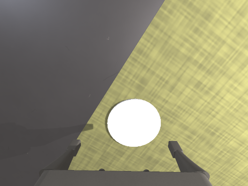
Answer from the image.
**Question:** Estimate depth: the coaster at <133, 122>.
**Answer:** The depth is 24.7cm.

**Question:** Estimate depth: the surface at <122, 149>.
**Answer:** The depth is 27.0cm.

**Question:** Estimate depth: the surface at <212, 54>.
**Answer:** The depth is 21.3cm.

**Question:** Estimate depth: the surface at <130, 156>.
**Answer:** The depth is 27.4cm.

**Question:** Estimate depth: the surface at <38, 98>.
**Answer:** The depth is 23.9cm.

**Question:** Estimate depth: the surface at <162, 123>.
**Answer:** The depth is 25.1cm.

